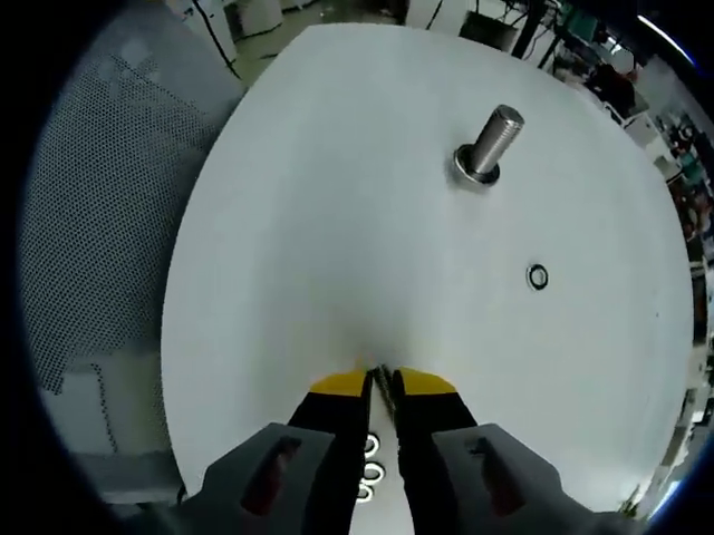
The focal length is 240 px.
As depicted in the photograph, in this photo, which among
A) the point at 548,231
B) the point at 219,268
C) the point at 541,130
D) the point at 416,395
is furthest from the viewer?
the point at 541,130

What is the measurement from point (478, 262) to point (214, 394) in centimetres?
19.5

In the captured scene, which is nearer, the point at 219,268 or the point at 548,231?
the point at 219,268

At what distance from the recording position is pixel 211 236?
13.8cm

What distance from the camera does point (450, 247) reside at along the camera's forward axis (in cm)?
14.4

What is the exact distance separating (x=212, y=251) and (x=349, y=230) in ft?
0.32

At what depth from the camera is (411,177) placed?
156 millimetres

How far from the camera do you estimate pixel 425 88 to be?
0.619 feet

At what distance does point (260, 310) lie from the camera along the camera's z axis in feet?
0.42

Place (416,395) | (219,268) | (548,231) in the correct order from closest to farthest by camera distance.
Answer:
(416,395)
(219,268)
(548,231)

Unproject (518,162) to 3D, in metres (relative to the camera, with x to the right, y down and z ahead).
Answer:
(0.132, -0.095, 0.170)

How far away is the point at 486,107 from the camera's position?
0.19m

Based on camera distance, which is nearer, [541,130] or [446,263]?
[446,263]

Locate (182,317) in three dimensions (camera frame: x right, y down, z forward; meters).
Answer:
(-0.134, 0.035, 0.123)

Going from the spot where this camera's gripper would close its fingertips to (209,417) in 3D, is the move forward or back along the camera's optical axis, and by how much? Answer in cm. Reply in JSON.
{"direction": "back", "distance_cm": 2.1}

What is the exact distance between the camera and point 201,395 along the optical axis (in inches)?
4.34

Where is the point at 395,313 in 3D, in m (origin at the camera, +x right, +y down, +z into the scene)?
(0.013, 0.027, 0.132)

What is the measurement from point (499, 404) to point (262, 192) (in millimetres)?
217

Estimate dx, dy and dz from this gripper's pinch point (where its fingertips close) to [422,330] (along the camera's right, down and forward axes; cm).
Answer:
(1.7, -1.9, 0.3)

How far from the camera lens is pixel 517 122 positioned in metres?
0.09

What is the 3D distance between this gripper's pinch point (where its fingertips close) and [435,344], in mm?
27

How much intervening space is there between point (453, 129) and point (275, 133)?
0.15 m

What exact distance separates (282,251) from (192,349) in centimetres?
9.6

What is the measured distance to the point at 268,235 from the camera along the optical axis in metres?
0.14

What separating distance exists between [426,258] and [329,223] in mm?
64

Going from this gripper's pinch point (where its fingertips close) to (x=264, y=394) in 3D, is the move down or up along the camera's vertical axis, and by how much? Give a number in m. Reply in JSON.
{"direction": "down", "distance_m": 0.021}
